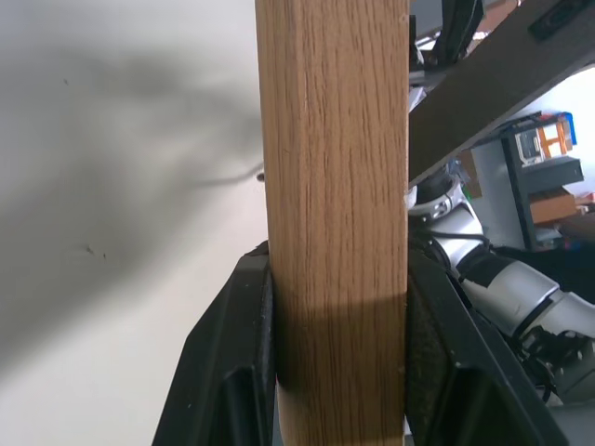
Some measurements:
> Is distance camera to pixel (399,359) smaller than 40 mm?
no
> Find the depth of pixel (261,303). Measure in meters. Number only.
0.07
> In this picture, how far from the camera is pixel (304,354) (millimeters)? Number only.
72
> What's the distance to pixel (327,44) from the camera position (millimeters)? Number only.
67
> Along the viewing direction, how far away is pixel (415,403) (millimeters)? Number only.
70
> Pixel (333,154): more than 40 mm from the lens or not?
yes
